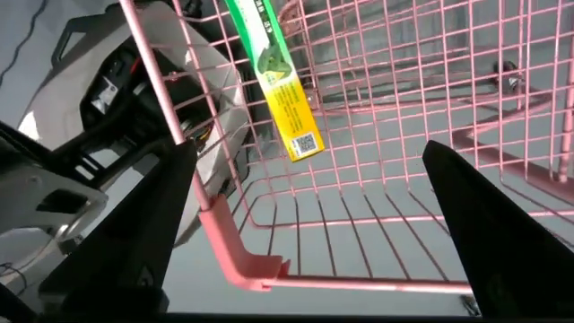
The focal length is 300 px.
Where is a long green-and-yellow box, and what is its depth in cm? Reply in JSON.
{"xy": [280, 84], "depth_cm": 25.0}
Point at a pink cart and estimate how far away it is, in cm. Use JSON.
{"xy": [235, 260], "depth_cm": 24.1}
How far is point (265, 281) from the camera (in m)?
0.237
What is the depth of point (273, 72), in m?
0.246
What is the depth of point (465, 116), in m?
0.825
